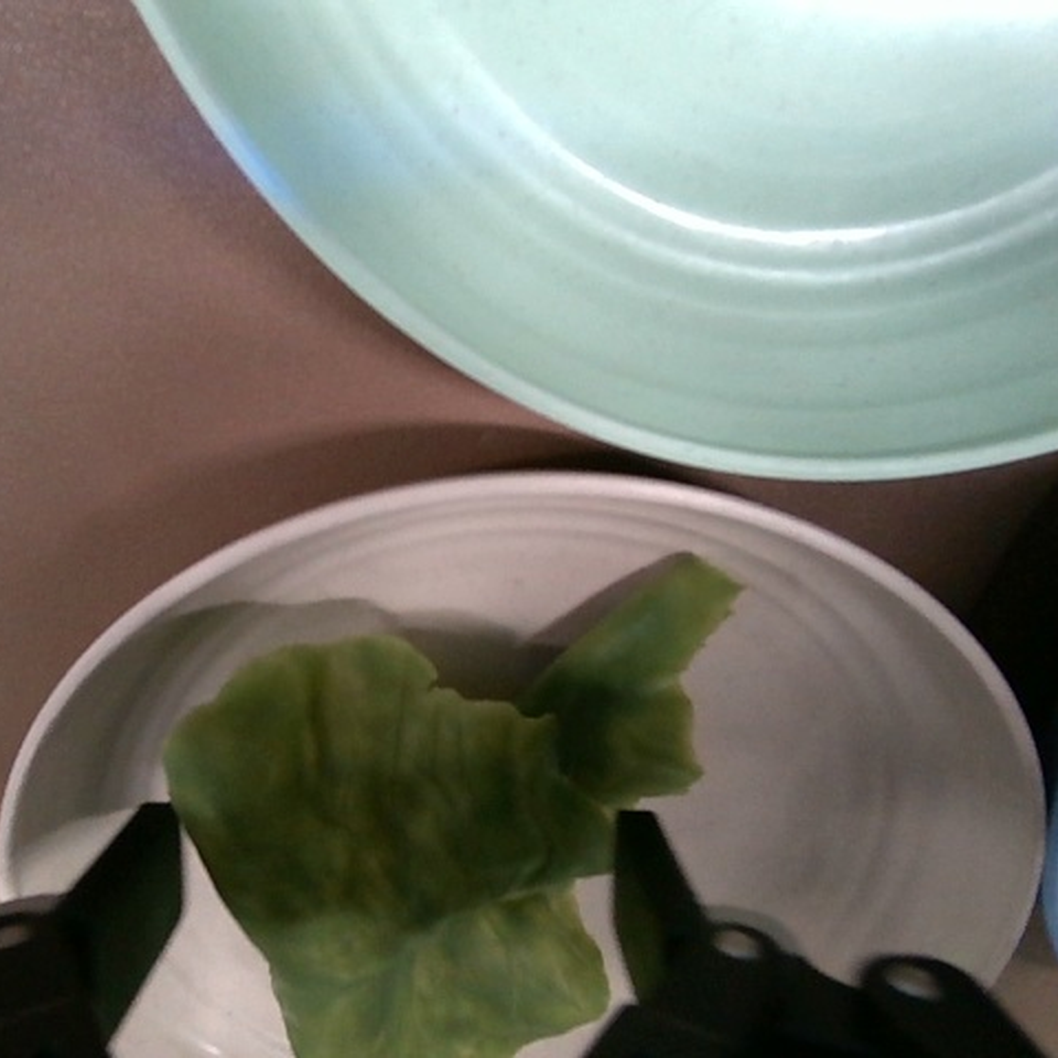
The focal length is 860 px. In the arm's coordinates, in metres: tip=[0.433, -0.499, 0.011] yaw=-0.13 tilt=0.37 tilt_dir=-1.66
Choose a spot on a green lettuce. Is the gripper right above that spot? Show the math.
Green lettuce: pixel (404, 838)
Where the gripper would land: (398, 861)
Offset right in the picture ≈ 0.003 m
Offset up in the picture ≈ 0.026 m
Picture right, in the arm's axes = (cos(yaw), sin(yaw)) = (cos(-0.13), sin(-0.13)) = (0.992, -0.130)
Picture up, in the arm's axes = (-sin(yaw), cos(yaw)) = (0.130, 0.992)
Move = offset right × picture right + offset up × picture up = 0.003 × (0.992, -0.130) + 0.026 × (0.130, 0.992) = (0.006, 0.025) m
New position = tip + move = (0.433, -0.499) + (0.006, 0.025) = (0.439, -0.474) m
Distance to move = √(0.006² + 0.025²) = 0.026 m
Lined up (within 0.02 m)? 0.026 ≥ 0.02, so no
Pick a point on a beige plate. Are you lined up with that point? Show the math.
Beige plate: pixel (843, 662)
Where the gripper would land: (398, 861)
Offset right in the picture ≈ 0.083 m
Offset up in the picture ≈ 0.038 m
Picture right, in the arm's axes = (cos(yaw), sin(yaw)) = (cos(-0.13), sin(-0.13)) = (0.992, -0.130)
Picture up, in the arm's axes = (-sin(yaw), cos(yaw)) = (0.130, 0.992)
Move = offset right × picture right + offset up × picture up = 0.083 × (0.992, -0.130) + 0.038 × (0.130, 0.992) = (0.087, 0.027) m
New position = tip + move = (0.433, -0.499) + (0.087, 0.027) = (0.520, -0.472) m
Distance to move = √(0.087² + 0.027²) = 0.091 m
Lined up (within 0.02 m)? 0.091 ≥ 0.02, so no
